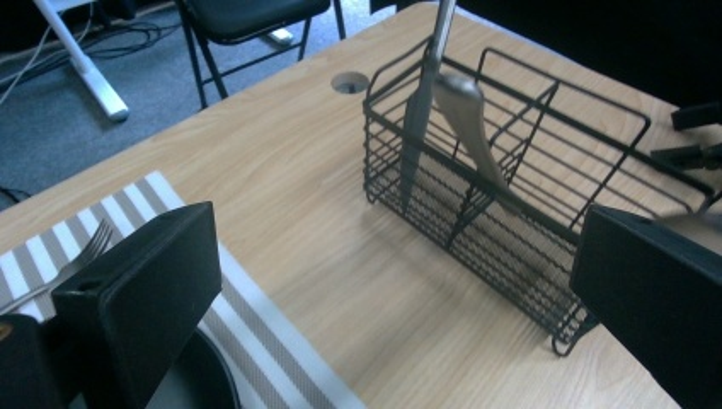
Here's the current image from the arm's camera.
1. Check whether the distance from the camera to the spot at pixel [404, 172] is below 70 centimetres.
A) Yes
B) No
A)
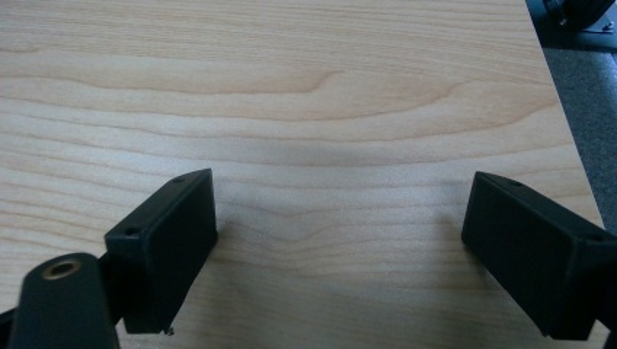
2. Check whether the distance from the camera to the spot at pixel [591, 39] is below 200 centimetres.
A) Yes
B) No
A)
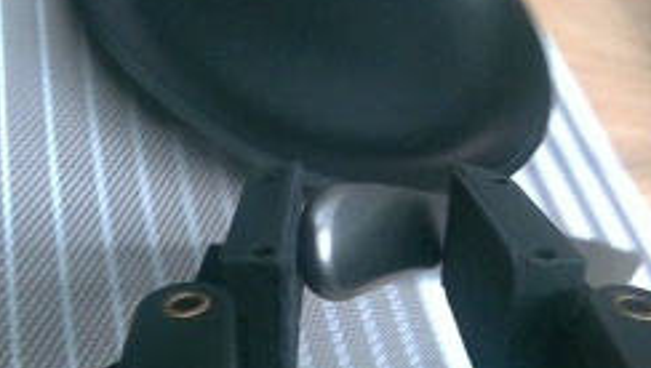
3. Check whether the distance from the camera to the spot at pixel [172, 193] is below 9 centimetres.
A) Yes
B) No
B)
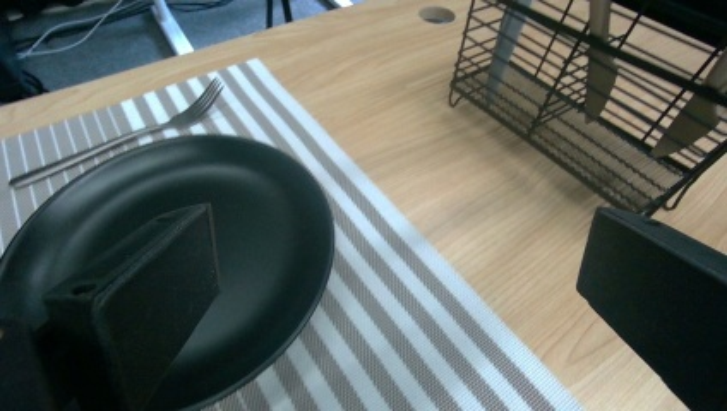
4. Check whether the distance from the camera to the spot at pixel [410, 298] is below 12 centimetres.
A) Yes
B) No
B)
